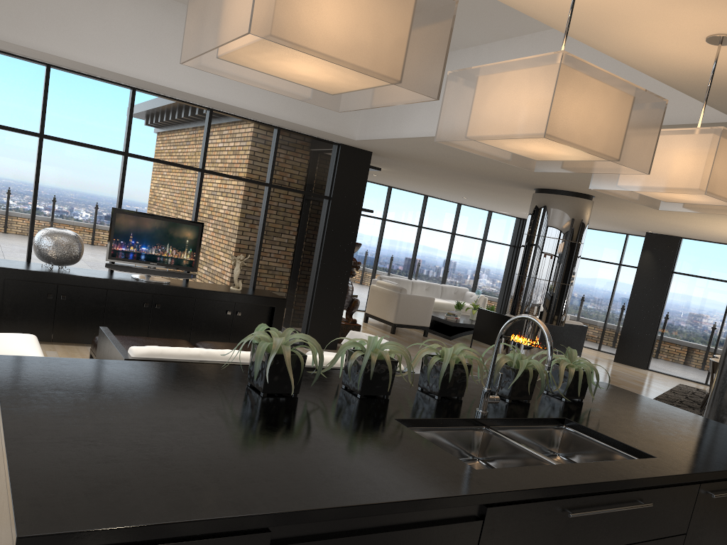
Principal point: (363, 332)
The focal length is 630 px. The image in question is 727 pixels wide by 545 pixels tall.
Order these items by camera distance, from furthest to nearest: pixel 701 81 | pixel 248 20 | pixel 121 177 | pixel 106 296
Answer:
pixel 121 177 > pixel 106 296 > pixel 701 81 > pixel 248 20

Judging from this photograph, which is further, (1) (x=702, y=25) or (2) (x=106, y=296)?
(2) (x=106, y=296)

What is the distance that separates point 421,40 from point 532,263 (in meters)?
7.64

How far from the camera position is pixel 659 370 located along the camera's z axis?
1273cm

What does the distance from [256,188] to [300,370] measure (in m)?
6.00

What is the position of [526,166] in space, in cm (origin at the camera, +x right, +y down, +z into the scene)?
(68, -69, 260)

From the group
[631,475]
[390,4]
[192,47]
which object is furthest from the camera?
[631,475]

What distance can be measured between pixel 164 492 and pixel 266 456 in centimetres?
34

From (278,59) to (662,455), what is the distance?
6.19 ft

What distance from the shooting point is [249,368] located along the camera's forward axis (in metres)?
2.21

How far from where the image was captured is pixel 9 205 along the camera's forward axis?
21.1 ft

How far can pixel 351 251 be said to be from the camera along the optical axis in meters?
8.54

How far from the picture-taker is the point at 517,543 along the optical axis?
173 cm

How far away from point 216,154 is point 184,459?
652 cm

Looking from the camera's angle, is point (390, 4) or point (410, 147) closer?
point (390, 4)

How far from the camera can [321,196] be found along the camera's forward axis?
817 cm

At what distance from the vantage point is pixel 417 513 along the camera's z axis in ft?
5.02

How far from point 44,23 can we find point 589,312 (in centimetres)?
1238

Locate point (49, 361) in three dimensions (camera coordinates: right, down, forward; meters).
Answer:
(-1.02, 0.09, 2.04)

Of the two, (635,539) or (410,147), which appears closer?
(635,539)

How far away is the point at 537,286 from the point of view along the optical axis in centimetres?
885

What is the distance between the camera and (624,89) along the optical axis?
2021 millimetres

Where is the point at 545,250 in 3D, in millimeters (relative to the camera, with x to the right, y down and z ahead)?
(2546, -1142, 8761)
